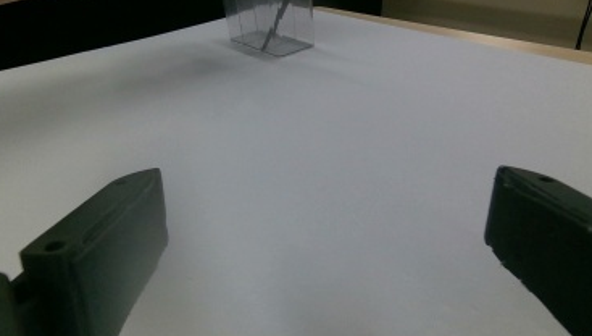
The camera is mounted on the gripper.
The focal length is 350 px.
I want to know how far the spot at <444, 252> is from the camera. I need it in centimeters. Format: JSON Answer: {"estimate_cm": 17.3}
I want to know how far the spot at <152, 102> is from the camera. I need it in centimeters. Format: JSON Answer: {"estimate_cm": 35.1}
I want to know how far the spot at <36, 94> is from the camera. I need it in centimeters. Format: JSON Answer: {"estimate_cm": 39.9}
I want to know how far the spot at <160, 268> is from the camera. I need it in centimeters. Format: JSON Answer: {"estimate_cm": 18.3}
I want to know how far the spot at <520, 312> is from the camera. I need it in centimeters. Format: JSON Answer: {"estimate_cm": 14.5}
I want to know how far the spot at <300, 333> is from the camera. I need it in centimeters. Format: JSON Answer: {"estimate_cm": 14.9}
